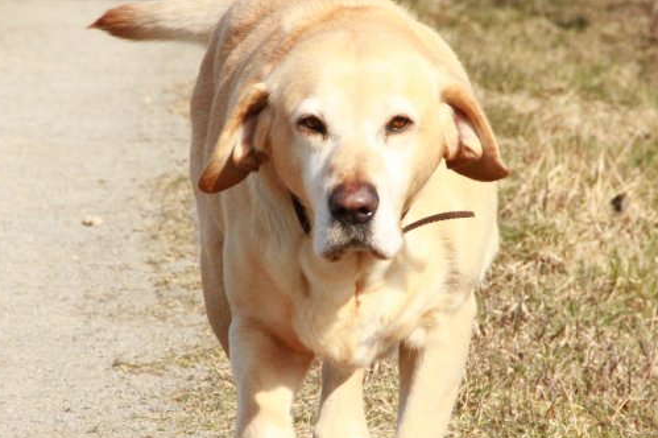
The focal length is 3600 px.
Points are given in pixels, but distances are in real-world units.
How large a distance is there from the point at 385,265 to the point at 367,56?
45cm

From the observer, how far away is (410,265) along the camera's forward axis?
7.84 m

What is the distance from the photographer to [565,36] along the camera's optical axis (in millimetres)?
25186

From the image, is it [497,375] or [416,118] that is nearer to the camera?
[416,118]

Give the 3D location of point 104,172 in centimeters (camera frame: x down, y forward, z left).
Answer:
(-21, 1589, 99)

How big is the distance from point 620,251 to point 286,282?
6428 mm

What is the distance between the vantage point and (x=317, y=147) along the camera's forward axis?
7332 mm

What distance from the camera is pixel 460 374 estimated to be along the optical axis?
26.7ft

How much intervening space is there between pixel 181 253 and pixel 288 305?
5670mm

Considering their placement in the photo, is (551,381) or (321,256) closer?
(321,256)

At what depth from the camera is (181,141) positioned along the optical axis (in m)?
17.2

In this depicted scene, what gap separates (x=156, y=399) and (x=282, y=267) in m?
2.65

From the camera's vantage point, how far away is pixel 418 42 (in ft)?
26.9

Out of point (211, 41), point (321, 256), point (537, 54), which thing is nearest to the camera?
point (321, 256)

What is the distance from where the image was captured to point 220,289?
8610 mm

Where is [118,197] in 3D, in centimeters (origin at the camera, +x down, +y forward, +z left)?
(-9, 1501, 88)

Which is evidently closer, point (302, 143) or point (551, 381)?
point (302, 143)

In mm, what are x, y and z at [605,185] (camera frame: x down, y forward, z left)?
(-145, 15470, -1191)

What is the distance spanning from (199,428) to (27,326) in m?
1.89

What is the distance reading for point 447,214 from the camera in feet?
26.0

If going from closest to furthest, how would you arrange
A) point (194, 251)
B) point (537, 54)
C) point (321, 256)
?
1. point (321, 256)
2. point (194, 251)
3. point (537, 54)

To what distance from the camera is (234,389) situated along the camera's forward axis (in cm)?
1048

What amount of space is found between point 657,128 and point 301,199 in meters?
10.9
